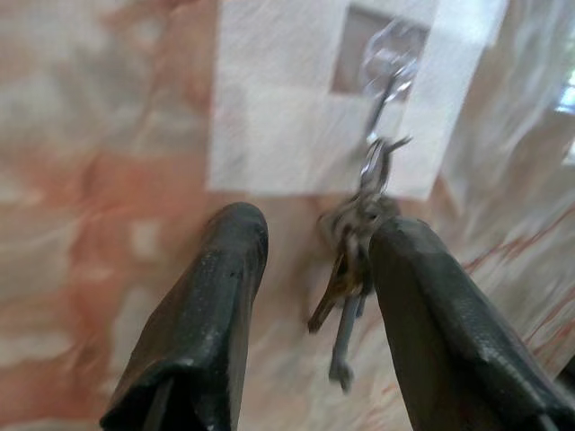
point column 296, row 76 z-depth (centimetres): 10
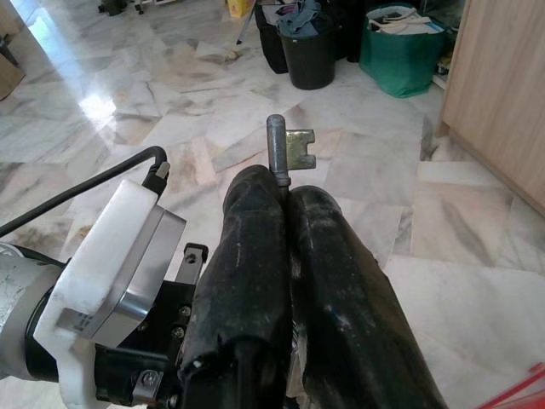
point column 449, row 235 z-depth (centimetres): 105
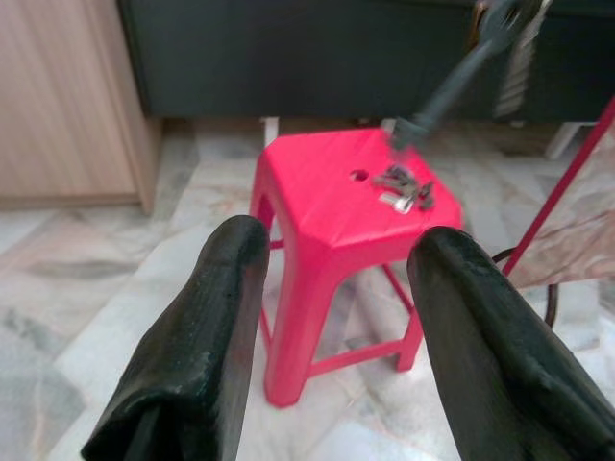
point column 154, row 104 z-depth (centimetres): 103
